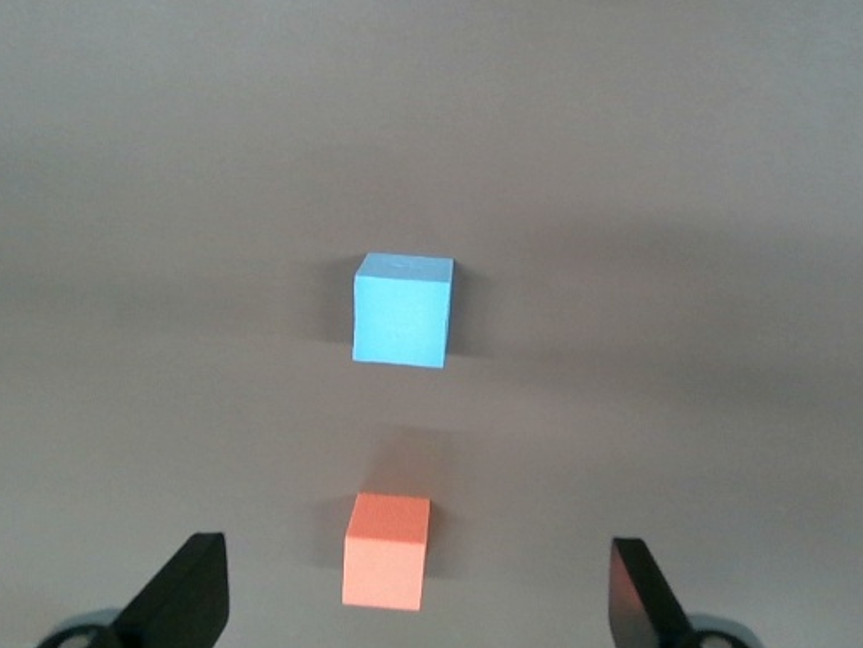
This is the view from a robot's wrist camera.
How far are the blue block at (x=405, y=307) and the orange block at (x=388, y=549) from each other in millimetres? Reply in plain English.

About 193 millimeters apart.

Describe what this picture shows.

A light blue block and an orange block sit on a plain grey surface, with two black gripper fingers visible at the bottom edge.

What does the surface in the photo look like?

It is a plain, smooth grey surface with soft shadows on it.

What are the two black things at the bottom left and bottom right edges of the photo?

Gripper fingers

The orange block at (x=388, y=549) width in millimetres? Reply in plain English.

61 millimeters wide.

